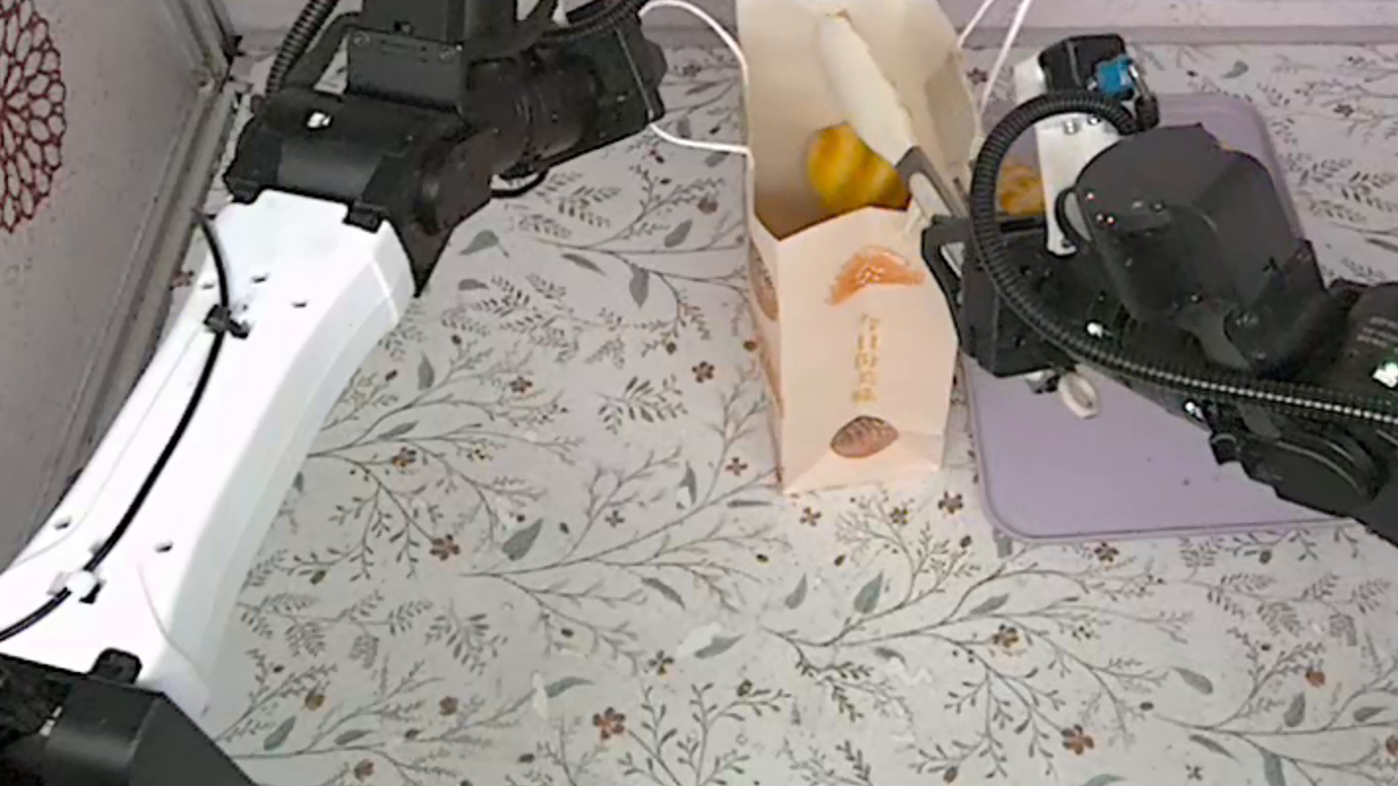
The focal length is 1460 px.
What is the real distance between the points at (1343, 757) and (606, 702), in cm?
44.1
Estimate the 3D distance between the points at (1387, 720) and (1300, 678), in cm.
5.4
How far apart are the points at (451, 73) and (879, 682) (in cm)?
49.6
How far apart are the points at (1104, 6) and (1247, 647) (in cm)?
56.9
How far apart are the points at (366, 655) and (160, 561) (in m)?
0.497
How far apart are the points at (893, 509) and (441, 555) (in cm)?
29.5
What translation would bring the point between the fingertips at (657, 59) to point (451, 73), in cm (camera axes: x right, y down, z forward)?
-5.7, 2.3, -21.2
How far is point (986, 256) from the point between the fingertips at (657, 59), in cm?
26.0
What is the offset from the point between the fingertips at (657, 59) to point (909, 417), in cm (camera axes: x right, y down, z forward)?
14.5, 21.9, 13.0
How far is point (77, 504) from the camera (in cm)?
45.9
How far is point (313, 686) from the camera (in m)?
0.894
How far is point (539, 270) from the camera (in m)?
1.092
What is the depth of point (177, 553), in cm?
44.8
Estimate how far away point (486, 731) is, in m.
0.874
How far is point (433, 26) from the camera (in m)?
0.590
